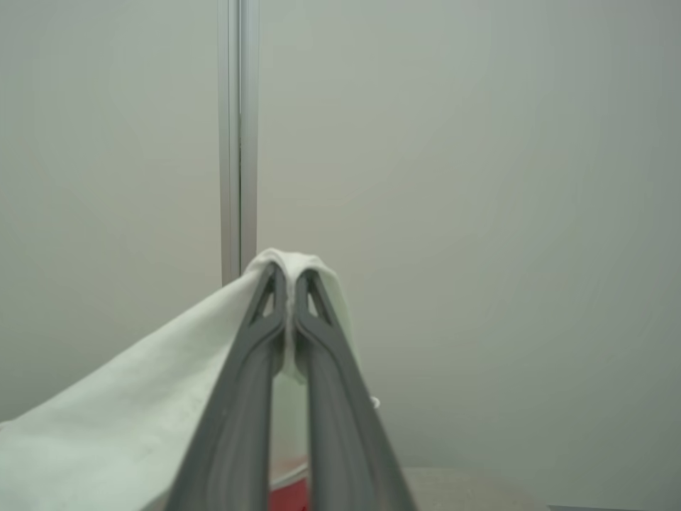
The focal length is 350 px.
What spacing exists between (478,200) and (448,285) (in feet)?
0.545

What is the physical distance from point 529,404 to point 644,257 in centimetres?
35.2

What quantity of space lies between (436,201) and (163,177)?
512 millimetres

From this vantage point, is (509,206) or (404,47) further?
(509,206)

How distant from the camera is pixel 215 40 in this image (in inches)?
22.91

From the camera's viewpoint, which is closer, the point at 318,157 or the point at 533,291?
the point at 318,157

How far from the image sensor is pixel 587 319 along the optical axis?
0.718 meters

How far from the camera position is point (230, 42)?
58.2 centimetres

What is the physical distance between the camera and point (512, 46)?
0.610 meters

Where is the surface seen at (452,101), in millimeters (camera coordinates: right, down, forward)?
(192, -269, 624)

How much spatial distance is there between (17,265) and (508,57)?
1014 mm

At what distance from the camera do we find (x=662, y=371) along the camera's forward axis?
74.5cm

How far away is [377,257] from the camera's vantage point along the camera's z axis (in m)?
0.675

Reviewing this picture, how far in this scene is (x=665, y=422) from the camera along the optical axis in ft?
2.525

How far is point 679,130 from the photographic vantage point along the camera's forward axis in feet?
2.127

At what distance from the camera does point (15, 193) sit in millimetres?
598

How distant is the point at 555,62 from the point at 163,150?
70.6 centimetres

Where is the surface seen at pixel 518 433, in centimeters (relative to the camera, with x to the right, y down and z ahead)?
(36.9, 37.1, 76.3)

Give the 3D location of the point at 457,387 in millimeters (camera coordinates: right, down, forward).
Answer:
(235, 266, 736)

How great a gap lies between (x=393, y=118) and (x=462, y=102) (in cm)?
12.0
